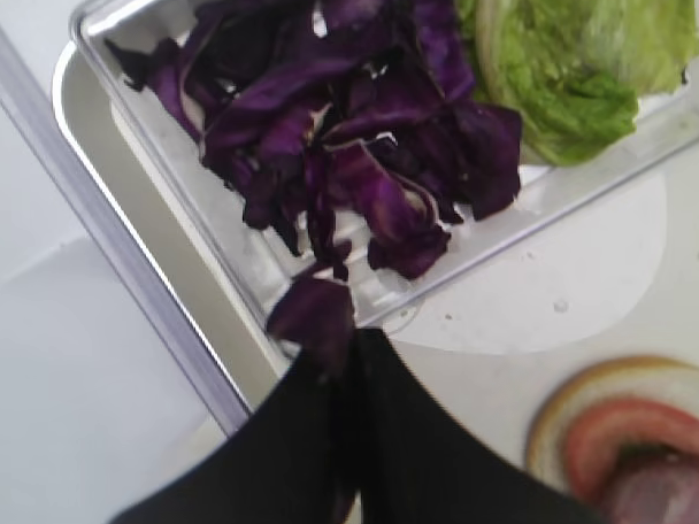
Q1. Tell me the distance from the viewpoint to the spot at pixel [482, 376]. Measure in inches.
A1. 9.3 inches

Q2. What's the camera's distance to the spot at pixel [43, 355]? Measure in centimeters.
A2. 23.4 centimeters

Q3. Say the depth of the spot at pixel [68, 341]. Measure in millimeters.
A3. 233 millimeters

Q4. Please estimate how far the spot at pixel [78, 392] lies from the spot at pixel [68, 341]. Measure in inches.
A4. 0.9 inches

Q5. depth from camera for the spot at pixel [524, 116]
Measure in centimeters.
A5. 19.8 centimeters

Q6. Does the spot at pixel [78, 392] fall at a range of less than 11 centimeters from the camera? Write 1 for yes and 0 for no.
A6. 0

